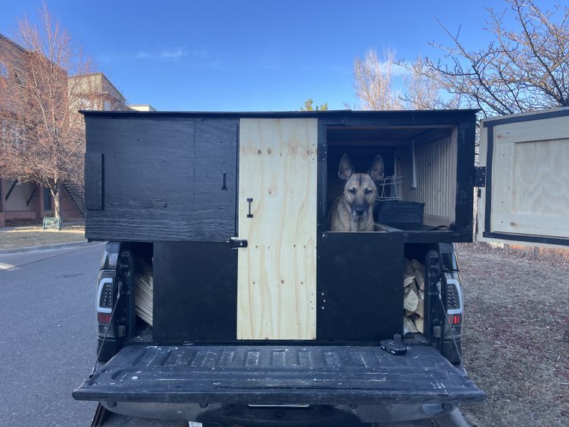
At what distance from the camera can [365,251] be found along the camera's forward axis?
3.03 m

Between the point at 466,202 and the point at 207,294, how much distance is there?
2.18 meters

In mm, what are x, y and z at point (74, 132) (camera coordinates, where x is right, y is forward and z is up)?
(-10477, 19055, 4051)

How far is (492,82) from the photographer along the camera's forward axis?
4777 millimetres

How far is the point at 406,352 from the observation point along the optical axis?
2853 millimetres

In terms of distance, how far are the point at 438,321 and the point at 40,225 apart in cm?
2635

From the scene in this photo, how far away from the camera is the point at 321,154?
301 cm

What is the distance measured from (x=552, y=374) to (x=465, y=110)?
112 inches

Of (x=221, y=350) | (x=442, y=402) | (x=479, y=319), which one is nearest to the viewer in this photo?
(x=442, y=402)

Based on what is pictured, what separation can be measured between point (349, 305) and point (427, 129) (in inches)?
76.1

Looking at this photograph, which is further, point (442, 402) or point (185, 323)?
point (185, 323)

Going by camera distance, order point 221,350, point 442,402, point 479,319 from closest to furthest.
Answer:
point 442,402, point 221,350, point 479,319

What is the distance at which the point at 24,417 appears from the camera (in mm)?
3364

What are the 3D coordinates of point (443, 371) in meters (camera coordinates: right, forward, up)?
(1.06, 2.56, -1.06)

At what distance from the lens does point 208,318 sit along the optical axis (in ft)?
9.95

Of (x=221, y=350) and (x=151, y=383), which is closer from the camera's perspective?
(x=151, y=383)

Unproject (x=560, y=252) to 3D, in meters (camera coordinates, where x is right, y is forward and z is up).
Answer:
(7.01, 9.80, -0.98)

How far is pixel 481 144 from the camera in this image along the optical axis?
308cm

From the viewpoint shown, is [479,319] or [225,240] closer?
[225,240]

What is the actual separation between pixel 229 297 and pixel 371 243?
1.20 m

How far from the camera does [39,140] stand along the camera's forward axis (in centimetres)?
1865

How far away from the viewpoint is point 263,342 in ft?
9.99

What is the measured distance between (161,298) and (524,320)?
501cm
